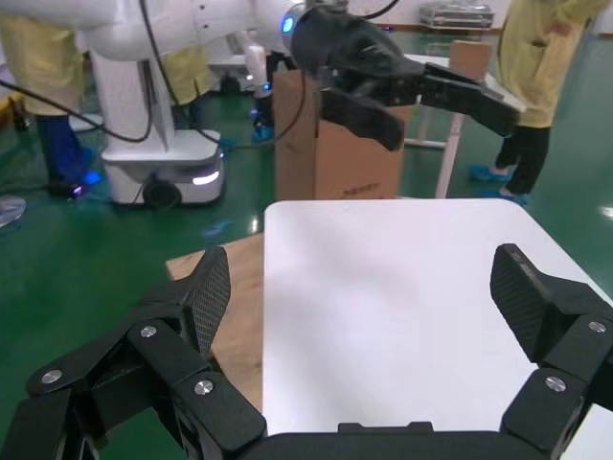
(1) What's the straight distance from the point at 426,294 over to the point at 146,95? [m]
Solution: 1.84 meters
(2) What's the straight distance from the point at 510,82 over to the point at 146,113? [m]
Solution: 1.85 meters
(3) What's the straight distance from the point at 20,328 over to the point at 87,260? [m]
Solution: 0.41 meters
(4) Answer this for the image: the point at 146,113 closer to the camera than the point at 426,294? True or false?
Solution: False
